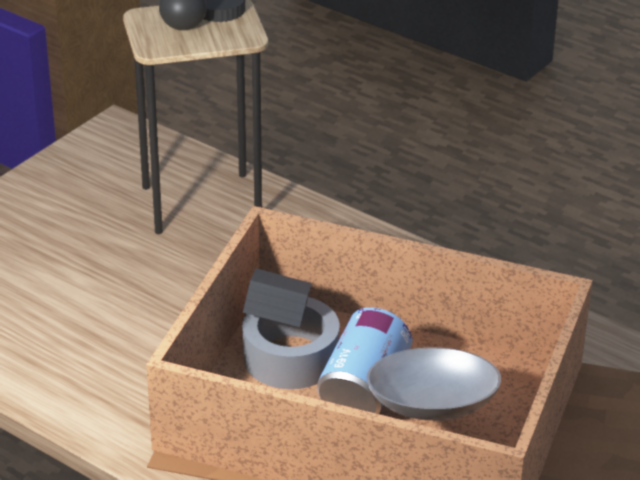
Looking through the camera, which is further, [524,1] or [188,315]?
[524,1]

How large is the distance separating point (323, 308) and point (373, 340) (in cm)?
11.3

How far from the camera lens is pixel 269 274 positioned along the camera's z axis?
2.016m

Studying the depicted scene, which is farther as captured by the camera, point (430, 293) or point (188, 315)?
point (430, 293)

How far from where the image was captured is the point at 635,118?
3.669 metres

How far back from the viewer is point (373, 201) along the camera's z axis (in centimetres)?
342.6

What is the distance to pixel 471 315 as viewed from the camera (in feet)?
6.695

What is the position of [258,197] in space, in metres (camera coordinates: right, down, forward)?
(-0.077, -0.053, 2.237)

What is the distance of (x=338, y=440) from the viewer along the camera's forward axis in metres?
1.814

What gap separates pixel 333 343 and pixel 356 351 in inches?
2.69

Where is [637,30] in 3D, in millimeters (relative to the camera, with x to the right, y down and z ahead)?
(701, -462, 3958)

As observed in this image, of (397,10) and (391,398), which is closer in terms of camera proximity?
(391,398)

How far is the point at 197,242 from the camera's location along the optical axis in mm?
2221

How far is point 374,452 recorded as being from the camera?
71.11 inches

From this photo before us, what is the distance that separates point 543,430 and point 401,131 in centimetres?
183.0

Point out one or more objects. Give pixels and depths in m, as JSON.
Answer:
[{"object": "block", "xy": [277, 297], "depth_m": 1.990}]

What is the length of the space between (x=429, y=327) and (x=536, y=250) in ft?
4.151

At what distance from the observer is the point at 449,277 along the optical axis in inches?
79.54
